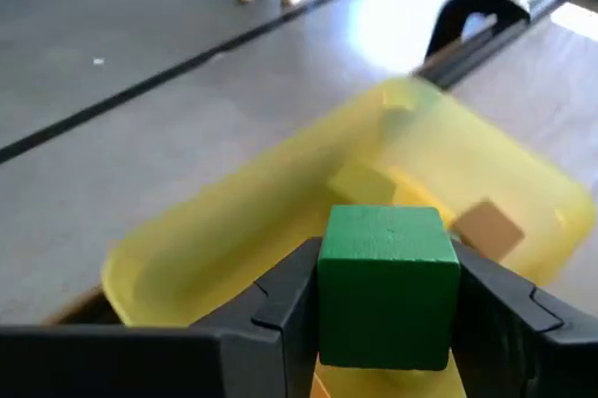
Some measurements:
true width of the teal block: 3.0 cm
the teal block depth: 8.2 cm
